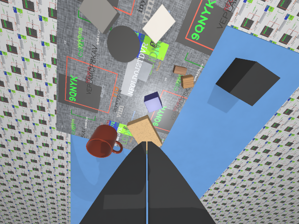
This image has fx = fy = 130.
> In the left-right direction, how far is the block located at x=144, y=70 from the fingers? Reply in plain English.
About 0.4 centimeters left, I think.
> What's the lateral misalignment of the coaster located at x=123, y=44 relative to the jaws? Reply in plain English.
6.3 centimeters left.
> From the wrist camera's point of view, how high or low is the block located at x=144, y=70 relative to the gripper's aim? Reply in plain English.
Nudge it 1.7 centimeters up.
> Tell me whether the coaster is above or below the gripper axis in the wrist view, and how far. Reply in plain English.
Nudge it 8.4 centimeters up.
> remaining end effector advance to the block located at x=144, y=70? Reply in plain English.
Roughly 28.6 centimeters.
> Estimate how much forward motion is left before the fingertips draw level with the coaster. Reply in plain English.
Looks like 32.4 centimeters.
